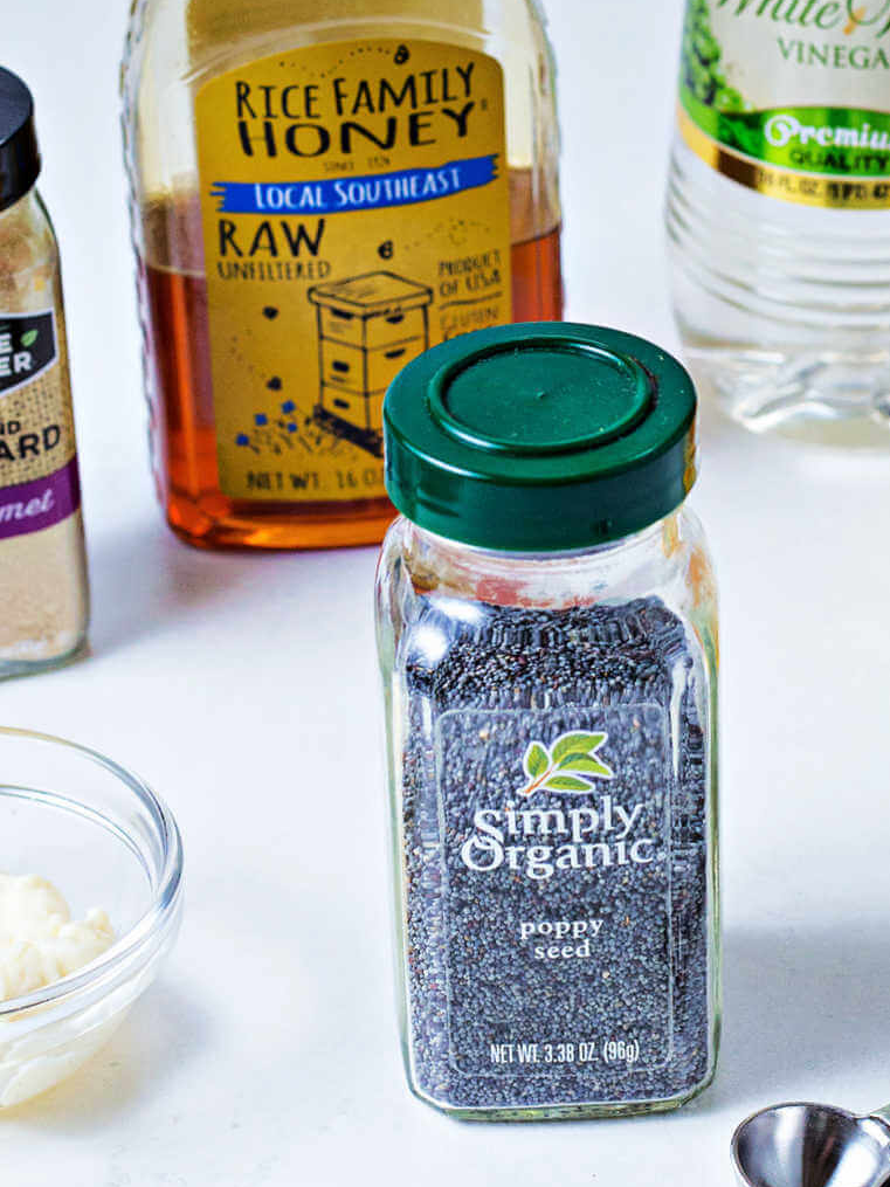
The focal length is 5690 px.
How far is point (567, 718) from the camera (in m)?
0.826
